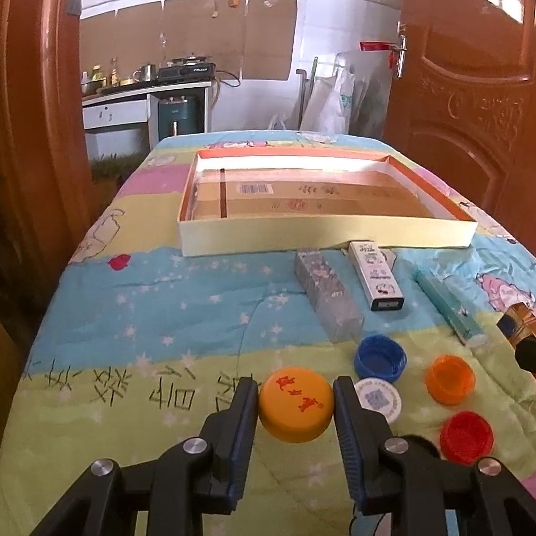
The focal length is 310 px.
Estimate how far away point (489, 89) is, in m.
0.542
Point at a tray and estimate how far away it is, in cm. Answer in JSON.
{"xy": [326, 239], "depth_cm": 26.9}
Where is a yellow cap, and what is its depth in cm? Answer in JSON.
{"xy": [296, 410], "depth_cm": 11.1}
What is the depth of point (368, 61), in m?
1.635
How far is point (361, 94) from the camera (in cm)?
146.2
